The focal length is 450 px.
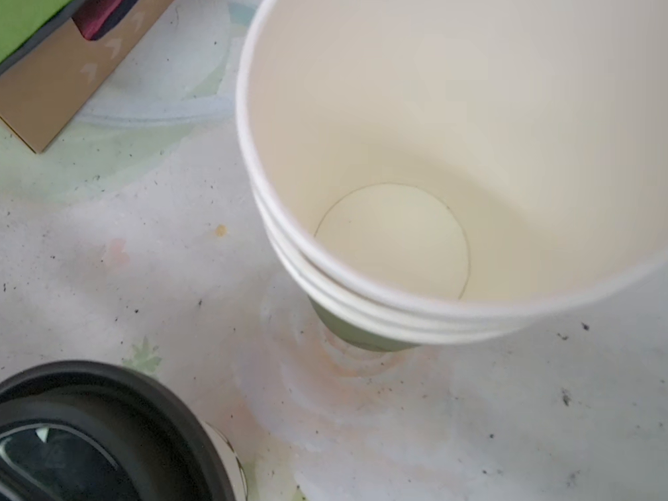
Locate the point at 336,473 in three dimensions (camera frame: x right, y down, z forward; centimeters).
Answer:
(0.0, 9.4, 20.0)

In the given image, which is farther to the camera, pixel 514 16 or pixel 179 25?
pixel 179 25

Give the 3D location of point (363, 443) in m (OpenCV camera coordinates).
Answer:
(0.011, 0.082, 0.205)

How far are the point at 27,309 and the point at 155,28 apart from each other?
0.603 feet

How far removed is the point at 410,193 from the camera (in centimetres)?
19.6

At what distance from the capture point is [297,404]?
8.19 inches

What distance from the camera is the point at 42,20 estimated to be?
19.3 cm

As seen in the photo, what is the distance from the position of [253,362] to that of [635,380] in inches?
6.31

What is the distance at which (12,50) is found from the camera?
7.37 inches

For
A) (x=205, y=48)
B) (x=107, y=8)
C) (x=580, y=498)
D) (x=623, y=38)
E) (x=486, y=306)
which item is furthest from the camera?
(x=205, y=48)

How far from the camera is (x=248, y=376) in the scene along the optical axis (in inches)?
8.31

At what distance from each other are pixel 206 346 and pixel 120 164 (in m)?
0.117

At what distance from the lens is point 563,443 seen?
21.0 centimetres

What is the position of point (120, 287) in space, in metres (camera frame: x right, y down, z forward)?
(-0.117, 0.019, 0.223)

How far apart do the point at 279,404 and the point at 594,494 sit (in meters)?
0.130

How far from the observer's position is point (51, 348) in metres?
0.210

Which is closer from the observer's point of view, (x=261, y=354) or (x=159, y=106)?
(x=261, y=354)

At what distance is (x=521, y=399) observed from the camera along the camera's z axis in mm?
215

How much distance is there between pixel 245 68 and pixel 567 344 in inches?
7.42

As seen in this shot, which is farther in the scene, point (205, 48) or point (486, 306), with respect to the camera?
point (205, 48)

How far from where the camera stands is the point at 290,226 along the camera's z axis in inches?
3.29

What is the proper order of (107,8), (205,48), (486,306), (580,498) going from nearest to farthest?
(486,306) → (580,498) → (107,8) → (205,48)

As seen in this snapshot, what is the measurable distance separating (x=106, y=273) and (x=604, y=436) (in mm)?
241
